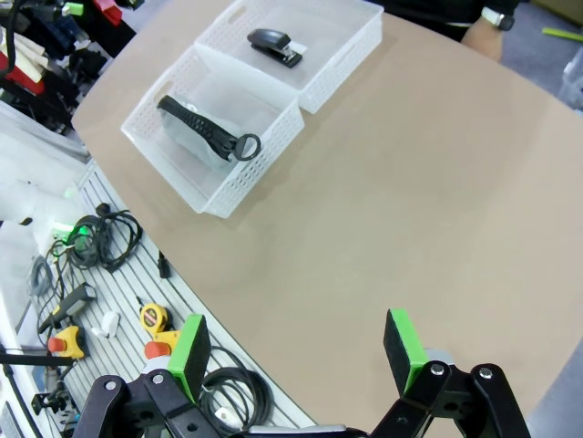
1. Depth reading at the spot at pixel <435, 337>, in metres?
0.366
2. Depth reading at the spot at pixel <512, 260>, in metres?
0.356
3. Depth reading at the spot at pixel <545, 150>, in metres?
0.370
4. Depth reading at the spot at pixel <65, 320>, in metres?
0.735
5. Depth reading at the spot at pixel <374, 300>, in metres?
0.404
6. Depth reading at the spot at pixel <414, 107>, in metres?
0.453
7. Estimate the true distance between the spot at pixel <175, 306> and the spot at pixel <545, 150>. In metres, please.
0.729
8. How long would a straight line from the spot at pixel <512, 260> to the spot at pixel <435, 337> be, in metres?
0.139
